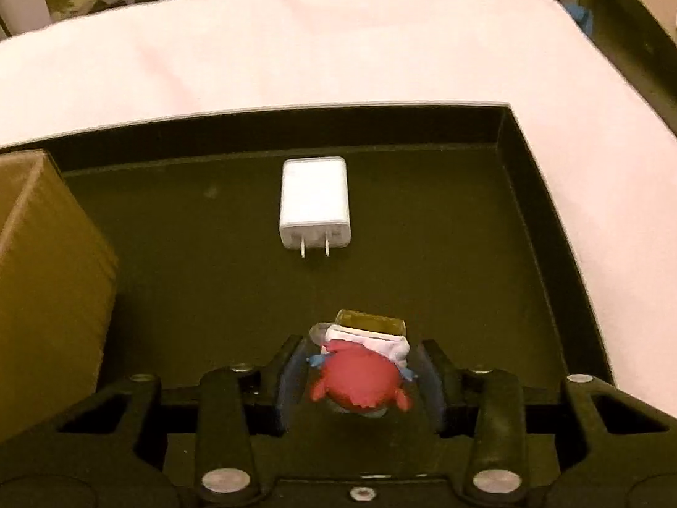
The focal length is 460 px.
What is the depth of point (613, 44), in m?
0.481
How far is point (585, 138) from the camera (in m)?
0.310
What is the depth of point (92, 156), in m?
0.272
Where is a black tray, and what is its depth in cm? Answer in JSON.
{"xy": [461, 249], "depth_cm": 23.8}
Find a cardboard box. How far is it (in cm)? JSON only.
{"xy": [25, 355], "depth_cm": 13.0}
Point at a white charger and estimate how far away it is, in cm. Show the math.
Location: (313, 185)
Edges: (279, 209), (347, 205)
Apparent span = √((347 − 279)² + (209 − 205)²) = 68 px
Physical span ≈ 3.4 cm
Distance from the camera = focal length × physical span / apparent span = 460 × 3.4 / 68 = 23.0 cm
